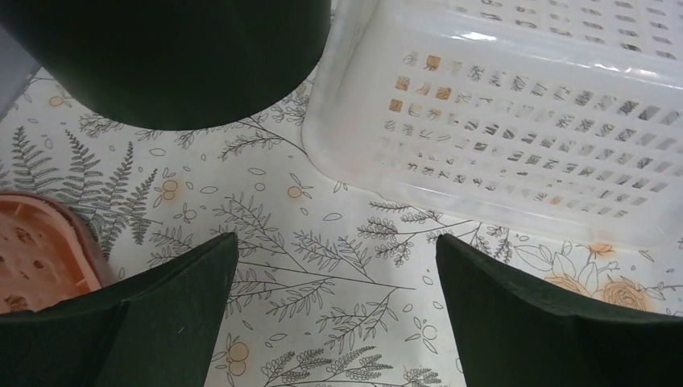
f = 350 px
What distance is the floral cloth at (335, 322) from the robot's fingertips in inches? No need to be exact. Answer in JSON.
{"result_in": 3}
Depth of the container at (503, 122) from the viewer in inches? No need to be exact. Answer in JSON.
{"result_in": 7}
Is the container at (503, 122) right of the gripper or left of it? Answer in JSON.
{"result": "right"}
